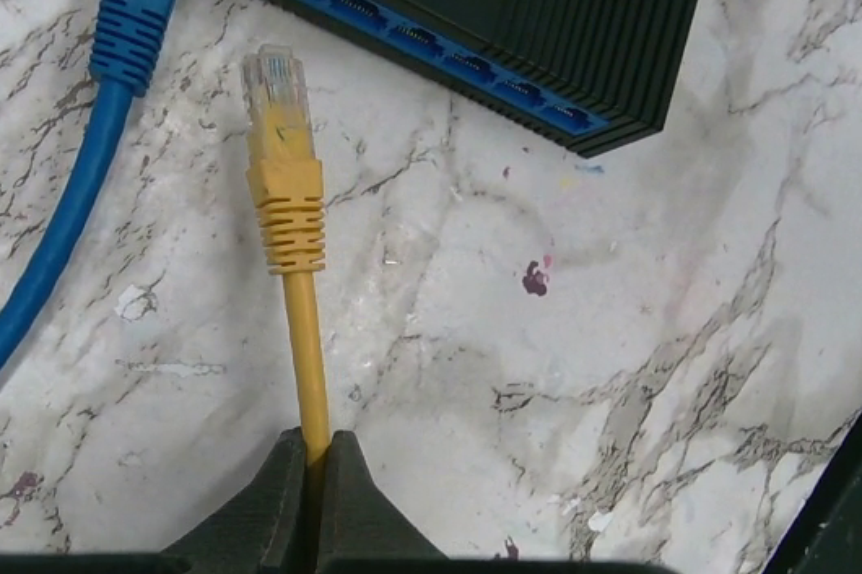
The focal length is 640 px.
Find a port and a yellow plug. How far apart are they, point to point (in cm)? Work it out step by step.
Port: pixel (350, 7), depth ≈ 13.9 cm
Yellow plug: pixel (285, 178), depth ≈ 12.0 cm
Gap in the image plane ≈ 4.5 cm
Depth gap = 13.9 − 12.0 = 1.9 cm
Distance = √(gap in the image plane² + depth gap²) = √(4.5² + 1.9²) = 4.9 cm
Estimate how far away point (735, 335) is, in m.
0.206
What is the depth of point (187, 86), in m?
0.140
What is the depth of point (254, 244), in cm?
14.9
